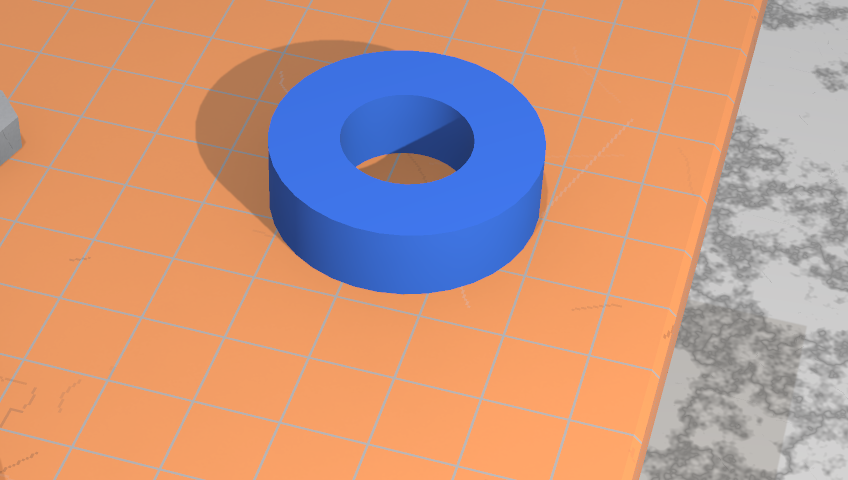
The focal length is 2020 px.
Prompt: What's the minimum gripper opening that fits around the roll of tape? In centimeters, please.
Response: 6.4 centimetres.

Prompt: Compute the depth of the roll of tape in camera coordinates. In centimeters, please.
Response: 46.0 centimetres.

